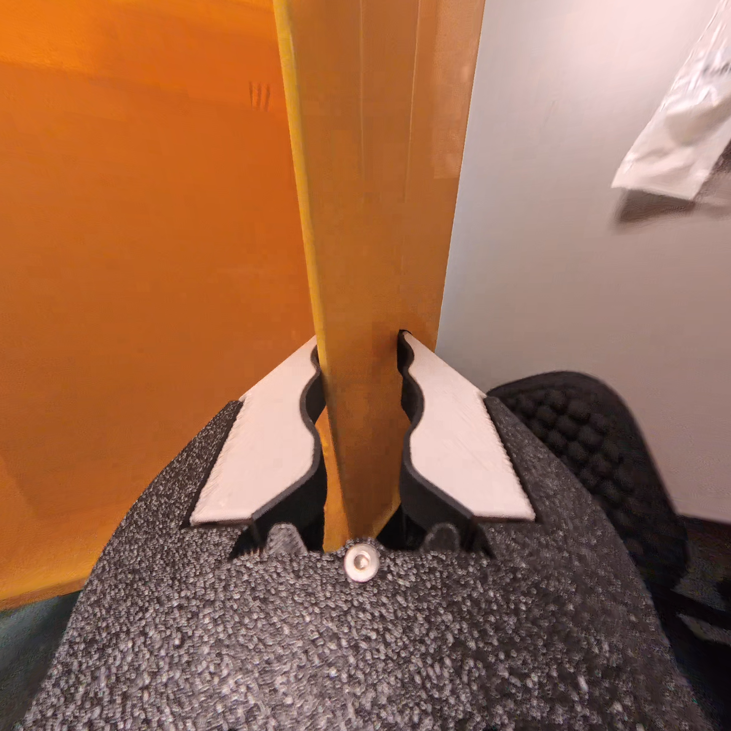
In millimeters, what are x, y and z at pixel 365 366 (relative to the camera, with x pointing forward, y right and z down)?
(124, 0, 1)

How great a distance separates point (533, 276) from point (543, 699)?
0.921 feet

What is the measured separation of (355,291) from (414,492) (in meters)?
0.066

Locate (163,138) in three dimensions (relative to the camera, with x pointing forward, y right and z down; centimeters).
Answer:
(15.6, -10.3, -11.6)

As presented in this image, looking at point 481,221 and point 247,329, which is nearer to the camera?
point 247,329

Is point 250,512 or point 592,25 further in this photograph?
point 592,25

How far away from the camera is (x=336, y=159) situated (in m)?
0.084

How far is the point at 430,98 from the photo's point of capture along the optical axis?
4.11 inches

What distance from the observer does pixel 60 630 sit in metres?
0.266

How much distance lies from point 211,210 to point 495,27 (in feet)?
0.924

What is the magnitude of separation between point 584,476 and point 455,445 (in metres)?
0.236

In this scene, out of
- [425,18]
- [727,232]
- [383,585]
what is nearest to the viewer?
[383,585]

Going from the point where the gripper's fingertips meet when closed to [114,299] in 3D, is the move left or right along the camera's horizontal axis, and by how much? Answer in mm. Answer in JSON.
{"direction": "left", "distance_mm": 136}

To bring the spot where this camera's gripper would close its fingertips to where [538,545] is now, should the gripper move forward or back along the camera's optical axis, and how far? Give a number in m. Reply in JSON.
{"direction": "back", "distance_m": 0.095}

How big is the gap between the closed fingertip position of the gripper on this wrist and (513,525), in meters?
0.106

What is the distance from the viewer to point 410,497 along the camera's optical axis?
0.245 ft

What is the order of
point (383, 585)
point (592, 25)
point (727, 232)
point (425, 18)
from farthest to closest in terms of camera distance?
point (592, 25), point (727, 232), point (425, 18), point (383, 585)

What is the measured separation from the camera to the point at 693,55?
0.578ft

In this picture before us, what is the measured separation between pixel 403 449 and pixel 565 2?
1.126 ft

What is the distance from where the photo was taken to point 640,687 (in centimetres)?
4.2

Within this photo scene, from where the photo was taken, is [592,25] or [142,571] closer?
[142,571]

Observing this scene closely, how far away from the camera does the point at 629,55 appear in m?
0.204

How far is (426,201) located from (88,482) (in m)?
0.240

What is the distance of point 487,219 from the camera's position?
0.917 ft

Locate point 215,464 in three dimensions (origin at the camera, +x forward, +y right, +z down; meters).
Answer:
(0.073, -0.036, 0.024)

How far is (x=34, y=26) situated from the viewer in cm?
12.6

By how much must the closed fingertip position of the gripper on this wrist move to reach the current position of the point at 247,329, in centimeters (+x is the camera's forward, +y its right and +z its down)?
(4.5, -7.6, -0.9)
